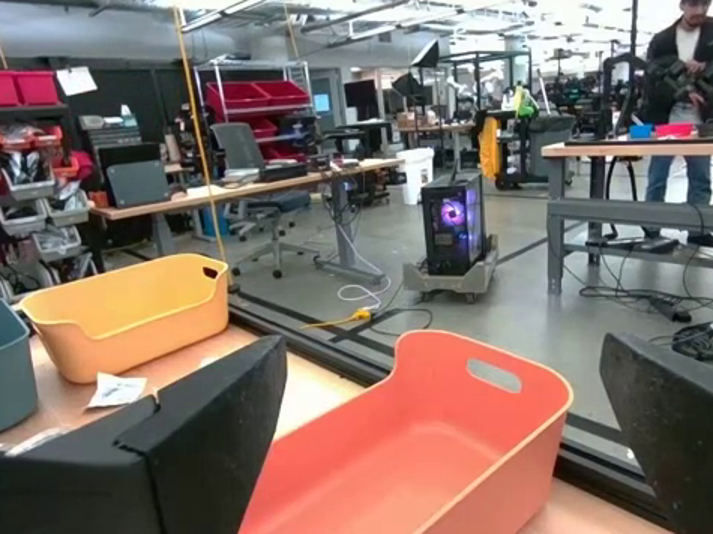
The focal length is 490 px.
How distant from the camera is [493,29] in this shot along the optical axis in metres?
4.753

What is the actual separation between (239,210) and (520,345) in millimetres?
2320

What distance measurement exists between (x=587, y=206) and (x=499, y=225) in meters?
1.505

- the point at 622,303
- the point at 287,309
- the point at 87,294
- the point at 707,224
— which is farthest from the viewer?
the point at 287,309

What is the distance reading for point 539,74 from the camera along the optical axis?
178.84 inches

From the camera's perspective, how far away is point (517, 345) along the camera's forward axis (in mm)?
2038

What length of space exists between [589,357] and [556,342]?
0.536 feet

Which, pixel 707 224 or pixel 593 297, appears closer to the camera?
pixel 707 224

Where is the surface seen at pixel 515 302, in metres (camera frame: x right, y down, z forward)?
(0.821, 0.181, 2.447)

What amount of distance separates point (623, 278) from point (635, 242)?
27.9 centimetres

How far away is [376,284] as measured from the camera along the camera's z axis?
2.947 metres

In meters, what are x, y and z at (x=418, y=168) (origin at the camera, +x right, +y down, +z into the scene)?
(0.403, -0.633, 3.124)

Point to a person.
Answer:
[688,47]

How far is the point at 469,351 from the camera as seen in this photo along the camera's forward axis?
0.348 m

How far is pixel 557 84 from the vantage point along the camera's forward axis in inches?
179.00

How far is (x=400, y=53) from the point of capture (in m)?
4.966

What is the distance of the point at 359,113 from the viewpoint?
16.154 ft

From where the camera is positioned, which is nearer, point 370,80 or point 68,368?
point 68,368
